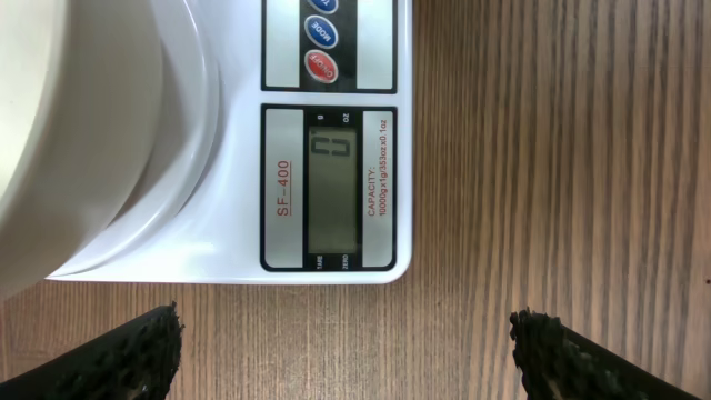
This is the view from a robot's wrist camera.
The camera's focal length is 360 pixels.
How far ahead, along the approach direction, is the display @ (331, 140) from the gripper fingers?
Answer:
7.3 cm
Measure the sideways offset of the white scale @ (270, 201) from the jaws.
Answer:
left: 3.4 cm
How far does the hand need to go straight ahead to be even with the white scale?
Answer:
6.0 cm
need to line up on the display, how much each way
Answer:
left: 1.0 cm; up: 2.9 cm
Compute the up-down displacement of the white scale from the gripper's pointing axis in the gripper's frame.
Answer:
up: 0.8 cm
